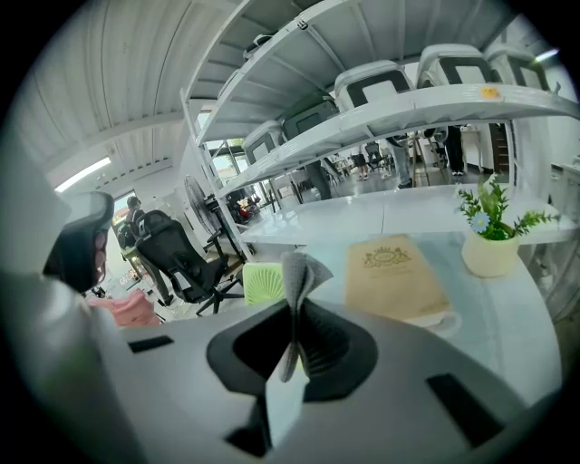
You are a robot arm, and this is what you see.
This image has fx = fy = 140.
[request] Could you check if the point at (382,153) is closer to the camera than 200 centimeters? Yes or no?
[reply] no
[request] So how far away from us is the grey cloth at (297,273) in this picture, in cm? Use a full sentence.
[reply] In this image, the depth of the grey cloth at (297,273) is roughly 10.0 centimeters.
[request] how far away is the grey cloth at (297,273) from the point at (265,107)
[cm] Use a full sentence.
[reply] The grey cloth at (297,273) lies at a distance from the point at (265,107) of about 109.3 centimeters.
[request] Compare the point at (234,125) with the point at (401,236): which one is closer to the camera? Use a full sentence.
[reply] Between the point at (234,125) and the point at (401,236), the one that comes first in depth is the point at (401,236).
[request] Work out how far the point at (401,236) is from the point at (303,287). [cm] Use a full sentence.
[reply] The point at (401,236) and the point at (303,287) sit about 31.3 centimeters from each other.
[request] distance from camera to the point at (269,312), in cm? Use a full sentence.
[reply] The range from the camera to the point at (269,312) is 7.8 centimeters.
